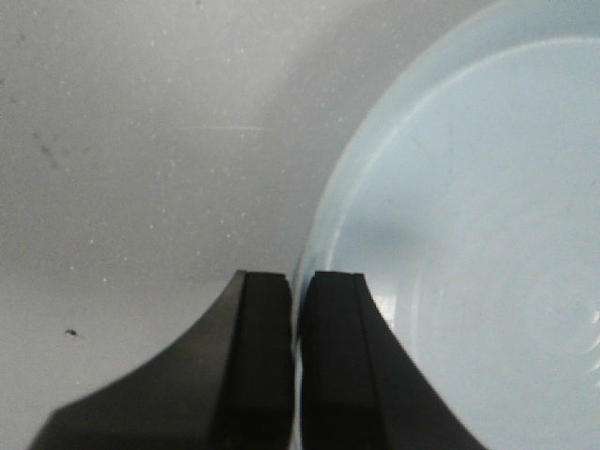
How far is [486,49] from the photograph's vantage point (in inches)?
5.48

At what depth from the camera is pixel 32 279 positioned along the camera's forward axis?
0.14 meters

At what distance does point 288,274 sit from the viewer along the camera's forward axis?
0.15m

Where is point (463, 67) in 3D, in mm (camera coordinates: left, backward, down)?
(-49, -140, -41)

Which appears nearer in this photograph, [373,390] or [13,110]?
[373,390]

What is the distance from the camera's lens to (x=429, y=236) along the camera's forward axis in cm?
14.5

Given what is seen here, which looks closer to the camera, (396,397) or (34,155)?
(396,397)

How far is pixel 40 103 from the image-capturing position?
0.456 ft

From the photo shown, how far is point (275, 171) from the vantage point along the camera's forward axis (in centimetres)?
14.8

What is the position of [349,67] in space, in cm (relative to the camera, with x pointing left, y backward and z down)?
(-1.5, -14.7, -4.4)

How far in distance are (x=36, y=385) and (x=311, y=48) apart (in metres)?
0.14

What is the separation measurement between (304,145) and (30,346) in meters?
0.11

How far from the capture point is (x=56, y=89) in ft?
0.46

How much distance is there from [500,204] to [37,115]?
0.473ft

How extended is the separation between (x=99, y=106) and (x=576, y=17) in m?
0.15

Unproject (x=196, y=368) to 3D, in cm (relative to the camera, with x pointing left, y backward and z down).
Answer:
(1.7, -7.5, 2.7)

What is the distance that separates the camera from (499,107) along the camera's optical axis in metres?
0.14

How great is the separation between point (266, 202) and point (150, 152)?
0.129 feet

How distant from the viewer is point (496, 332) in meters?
0.15

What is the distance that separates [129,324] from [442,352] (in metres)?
0.10

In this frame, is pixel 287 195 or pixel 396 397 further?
pixel 287 195
